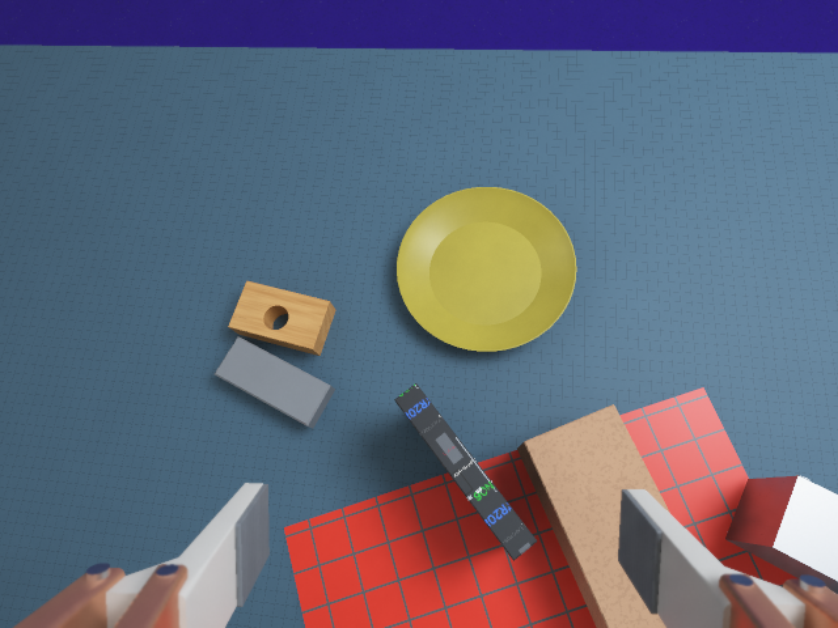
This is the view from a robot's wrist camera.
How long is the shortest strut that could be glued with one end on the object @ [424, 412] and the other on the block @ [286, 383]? About 6 cm
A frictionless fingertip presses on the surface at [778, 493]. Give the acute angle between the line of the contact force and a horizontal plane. About 0°
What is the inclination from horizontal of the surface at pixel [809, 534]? About 0°
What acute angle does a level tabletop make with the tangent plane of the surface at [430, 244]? About 26°
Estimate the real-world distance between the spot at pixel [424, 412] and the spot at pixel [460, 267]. About 16 cm
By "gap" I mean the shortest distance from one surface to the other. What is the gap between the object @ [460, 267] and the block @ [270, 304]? About 6 cm
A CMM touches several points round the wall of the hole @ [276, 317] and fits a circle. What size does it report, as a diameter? About 2 cm
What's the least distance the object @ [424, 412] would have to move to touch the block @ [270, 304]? About 9 cm
